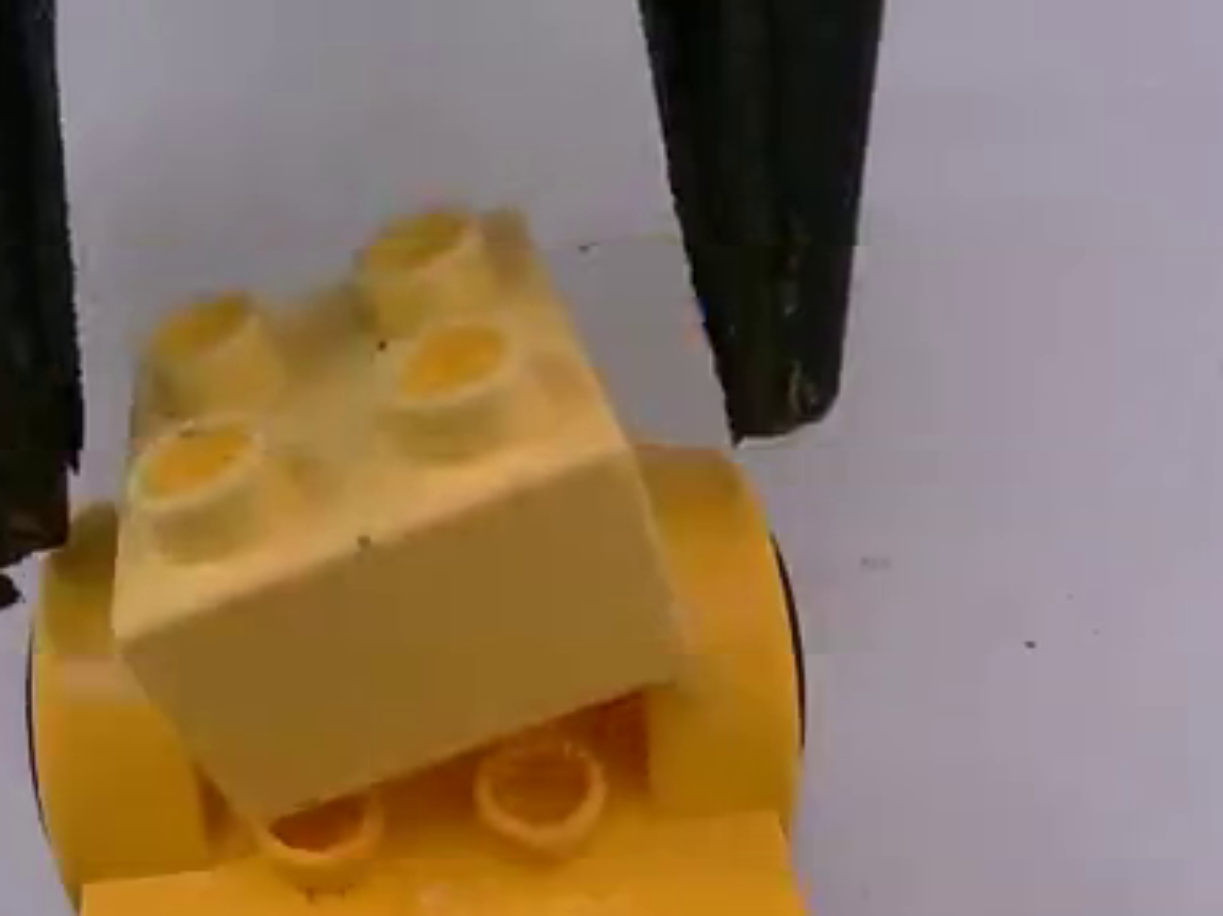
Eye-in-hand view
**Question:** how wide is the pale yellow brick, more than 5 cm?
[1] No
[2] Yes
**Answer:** [1]

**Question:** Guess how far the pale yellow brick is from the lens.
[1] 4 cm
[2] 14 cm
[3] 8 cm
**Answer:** [3]

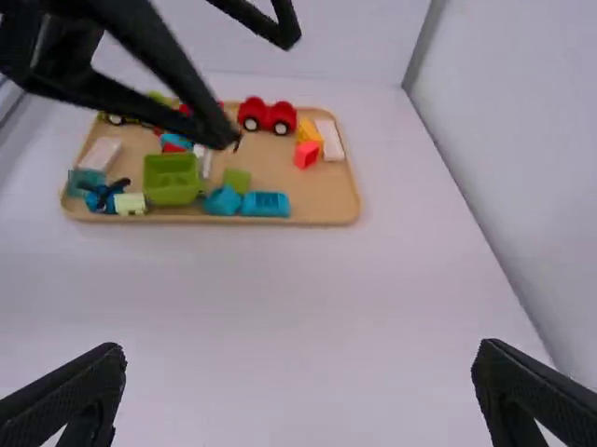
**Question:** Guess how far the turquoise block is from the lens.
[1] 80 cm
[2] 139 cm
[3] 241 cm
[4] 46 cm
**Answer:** [4]

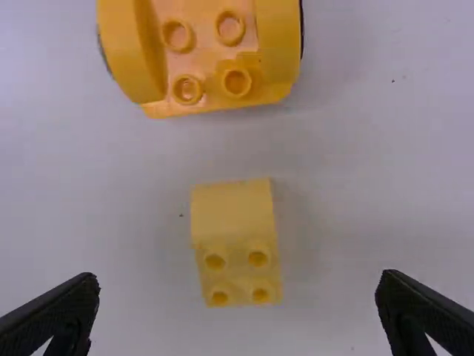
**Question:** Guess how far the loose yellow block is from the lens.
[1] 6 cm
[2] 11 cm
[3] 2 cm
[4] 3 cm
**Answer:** [2]

